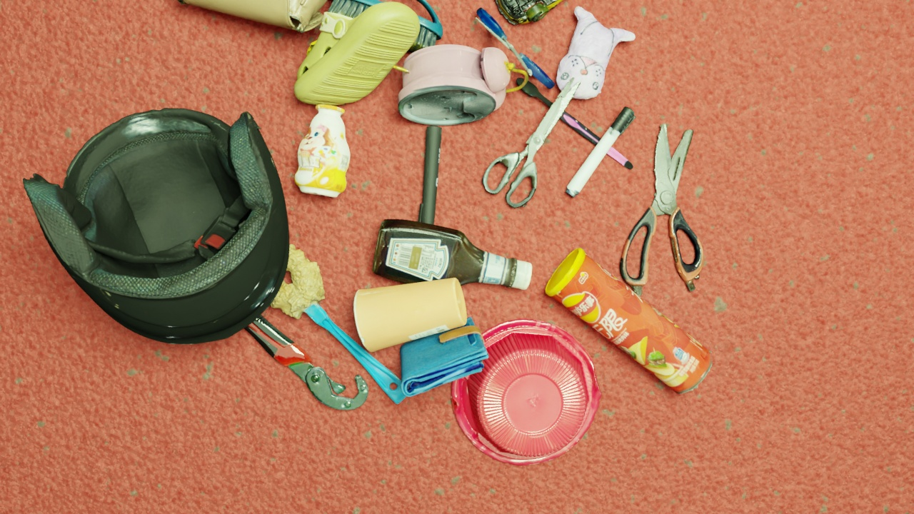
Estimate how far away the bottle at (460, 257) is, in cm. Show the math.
Opposite edges: (375, 247), (532, 267)
True size parallel to the image plane ≈ 19.8 cm
Size in the image = √((532 - 375)² + (267 - 247)²) = 158 px
Focal length ≈ 660 px
Depth = focal length · true size / size in the image = 660 · 19.8 / 158 = 82.7 cm
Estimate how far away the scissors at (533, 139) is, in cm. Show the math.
Opposite edges: (578, 82), (505, 200)
True size parallel to the image plane ≈ 17.3 cm
Size in the image = √((578 - 505)² + (200 - 82)²) = 139 px
Depth = focal length · true size / size in the image = 660 · 17.3 / 139 = 82.1 cm
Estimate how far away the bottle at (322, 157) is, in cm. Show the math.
Opposite edges: (330, 105), (318, 195)
True size parallel to the image plane ≈ 11.1 cm
Size in the image = √((330 - 318)² + (195 - 105)²) = 91 px
Depth = focal length · true size / size in the image = 660 · 11.1 / 91 = 80.5 cm
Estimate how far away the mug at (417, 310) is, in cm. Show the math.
Opposite edges: (355, 323), (466, 305)
True size parallel to the image plane ≈ 13.6 cm
Size in the image = √((466 - 355)² + (323 - 305)²) = 112 px
Depth = focal length · true size / size in the image = 660 · 13.6 / 112 = 80.1 cm
